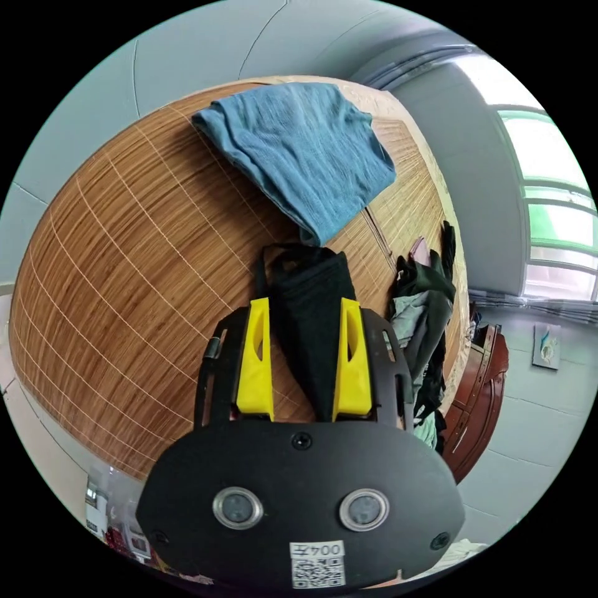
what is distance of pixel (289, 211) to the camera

0.229 m.

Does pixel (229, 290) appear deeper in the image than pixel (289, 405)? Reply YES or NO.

NO.

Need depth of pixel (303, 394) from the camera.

0.345 m.

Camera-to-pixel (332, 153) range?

0.256 m.

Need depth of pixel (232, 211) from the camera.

0.234 m.

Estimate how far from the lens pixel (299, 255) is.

0.287 m.

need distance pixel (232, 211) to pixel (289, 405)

0.373 m.

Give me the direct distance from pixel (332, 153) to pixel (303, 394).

0.486 m.

